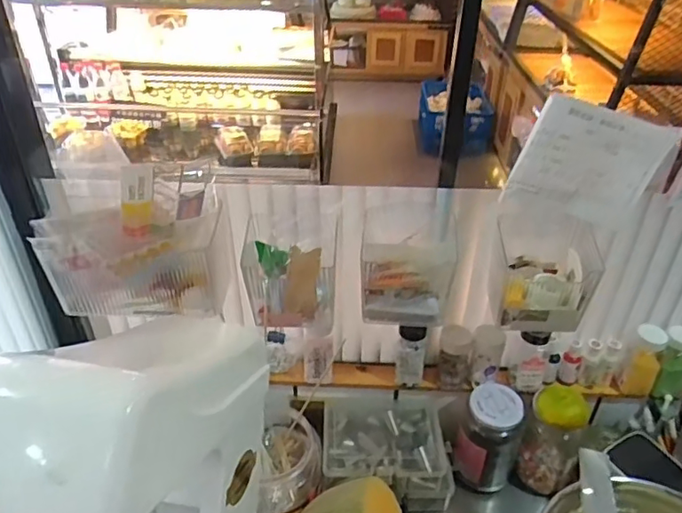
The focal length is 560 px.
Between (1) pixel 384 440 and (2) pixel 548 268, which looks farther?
(1) pixel 384 440

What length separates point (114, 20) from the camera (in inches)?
95.77

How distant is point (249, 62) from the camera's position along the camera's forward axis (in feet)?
7.624

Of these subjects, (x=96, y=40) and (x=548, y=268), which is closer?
(x=548, y=268)

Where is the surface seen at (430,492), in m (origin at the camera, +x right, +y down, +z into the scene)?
(0.124, 0.327, 0.774)

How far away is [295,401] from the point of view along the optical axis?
84.1 centimetres

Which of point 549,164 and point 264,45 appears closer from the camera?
point 549,164

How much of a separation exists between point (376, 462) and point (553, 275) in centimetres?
34.4

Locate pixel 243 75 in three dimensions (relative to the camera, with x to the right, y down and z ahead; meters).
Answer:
(-0.411, -0.765, 2.364)

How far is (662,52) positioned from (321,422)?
1.773 metres

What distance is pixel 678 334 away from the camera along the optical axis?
2.529 feet

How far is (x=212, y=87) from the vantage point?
2375 mm

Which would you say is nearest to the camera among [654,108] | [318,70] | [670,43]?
[670,43]

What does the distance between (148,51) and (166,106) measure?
0.343 meters

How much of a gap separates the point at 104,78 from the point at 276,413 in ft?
6.504

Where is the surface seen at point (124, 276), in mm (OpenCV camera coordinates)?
(-261, 25, 674)

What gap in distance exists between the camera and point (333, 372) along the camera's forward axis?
0.819 m

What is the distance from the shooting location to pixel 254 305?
2.296 ft

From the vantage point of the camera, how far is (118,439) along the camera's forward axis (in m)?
0.327

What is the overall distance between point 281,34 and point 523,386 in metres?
1.920

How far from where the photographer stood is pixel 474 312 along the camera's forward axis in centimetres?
77.6

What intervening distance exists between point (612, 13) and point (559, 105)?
2234 millimetres

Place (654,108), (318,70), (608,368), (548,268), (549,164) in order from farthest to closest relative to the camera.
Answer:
(654,108)
(318,70)
(608,368)
(548,268)
(549,164)
